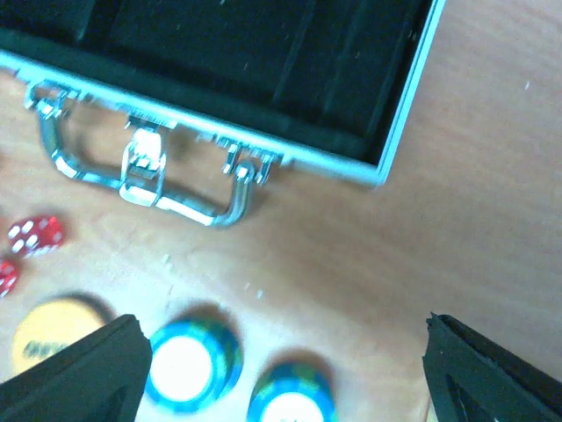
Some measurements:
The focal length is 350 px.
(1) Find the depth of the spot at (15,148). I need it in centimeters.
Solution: Looks like 18.0 cm.
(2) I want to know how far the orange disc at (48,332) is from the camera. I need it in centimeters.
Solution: Looks like 16.5 cm.
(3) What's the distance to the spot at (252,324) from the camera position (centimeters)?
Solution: Approximately 16.7 cm.
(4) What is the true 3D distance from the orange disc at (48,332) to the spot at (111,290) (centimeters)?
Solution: Estimated: 3.4 cm.
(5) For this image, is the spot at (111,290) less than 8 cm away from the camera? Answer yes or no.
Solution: No
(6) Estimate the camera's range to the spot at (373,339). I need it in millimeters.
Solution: It's about 164 mm away.
